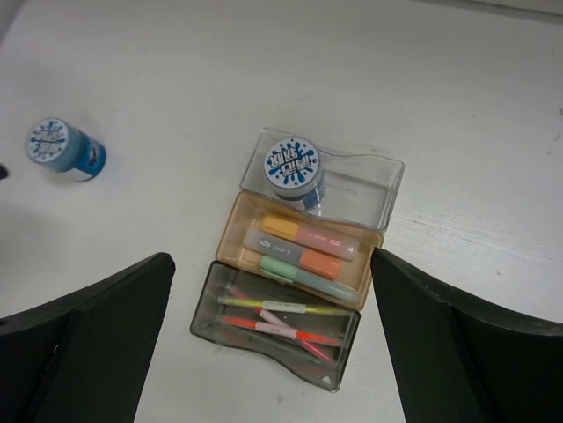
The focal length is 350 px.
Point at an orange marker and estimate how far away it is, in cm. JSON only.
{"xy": [260, 326], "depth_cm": 38.8}
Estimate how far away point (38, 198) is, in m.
0.50
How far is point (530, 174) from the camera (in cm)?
39.4
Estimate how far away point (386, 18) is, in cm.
46.7
